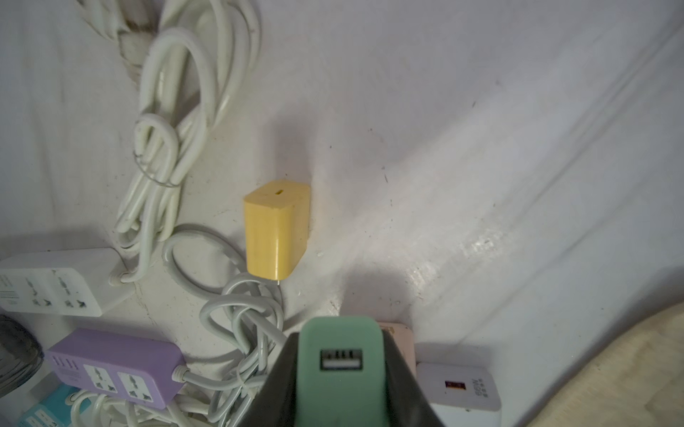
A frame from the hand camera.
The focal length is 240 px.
(1) How far off is the green plug at (x=342, y=391) from whoever took this picture?
Solution: 2.8 inches
(2) How much is the distance from point (x=69, y=182) to the green plug at (x=342, y=391)?
Solution: 11.4 inches
(3) Depth reading at point (x=372, y=227)?
Solution: 6.1 inches
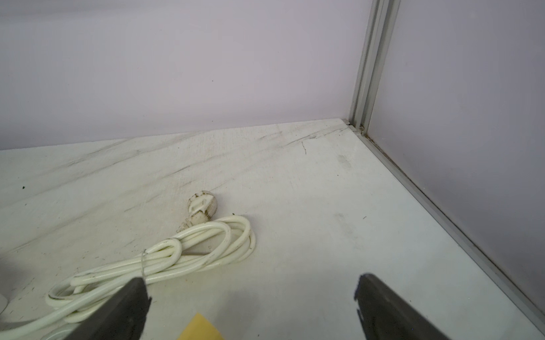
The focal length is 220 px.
(4) How far off is point (x=28, y=330) from whoever took this picture?
Solution: 6.6 inches
(5) How much is the distance from point (x=424, y=268) to point (x=415, y=198)?
Solution: 4.0 inches
(6) Depth reading at point (x=415, y=198)?
Solution: 12.4 inches
